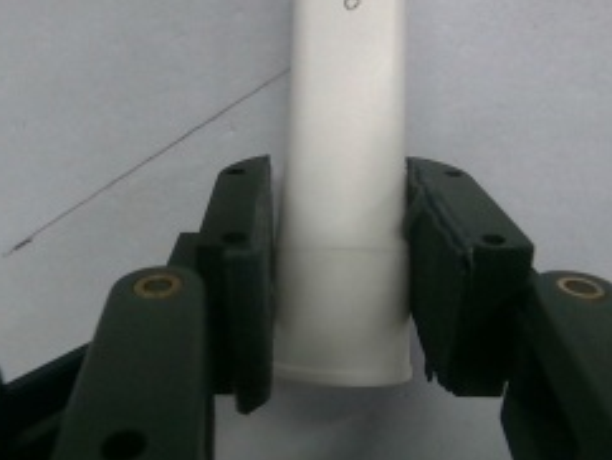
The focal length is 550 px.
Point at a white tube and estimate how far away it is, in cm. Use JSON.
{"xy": [342, 251], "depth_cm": 8.7}
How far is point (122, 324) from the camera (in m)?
0.07
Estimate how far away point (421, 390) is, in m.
0.11
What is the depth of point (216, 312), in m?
0.07
